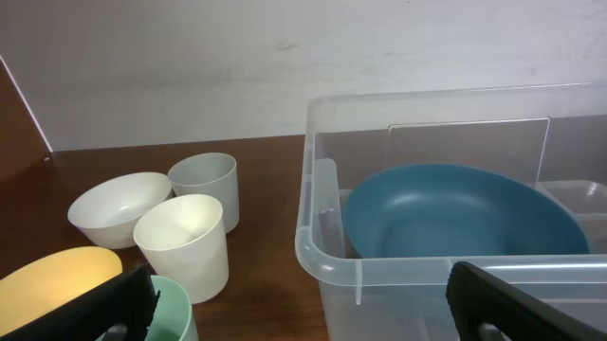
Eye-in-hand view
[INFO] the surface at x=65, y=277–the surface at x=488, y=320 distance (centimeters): 36.6
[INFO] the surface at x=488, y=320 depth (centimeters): 7.7
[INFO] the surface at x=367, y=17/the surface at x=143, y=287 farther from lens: surface at x=367, y=17
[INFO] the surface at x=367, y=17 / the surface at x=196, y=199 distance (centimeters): 42.5
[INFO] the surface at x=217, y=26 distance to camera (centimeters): 53.9
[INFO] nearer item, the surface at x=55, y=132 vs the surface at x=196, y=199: surface at x=196, y=199
